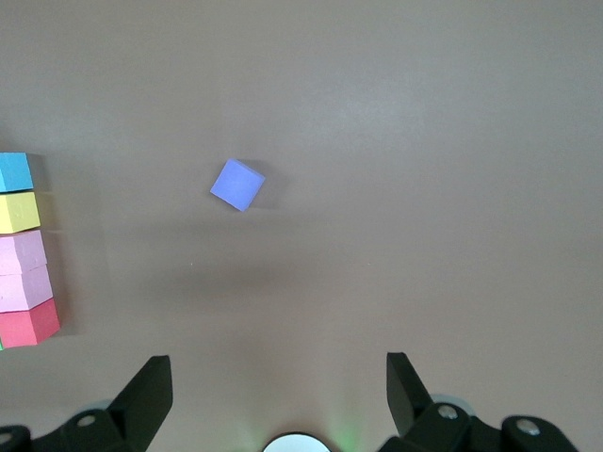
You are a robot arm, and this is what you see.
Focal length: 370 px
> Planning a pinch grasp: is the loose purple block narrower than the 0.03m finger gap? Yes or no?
No
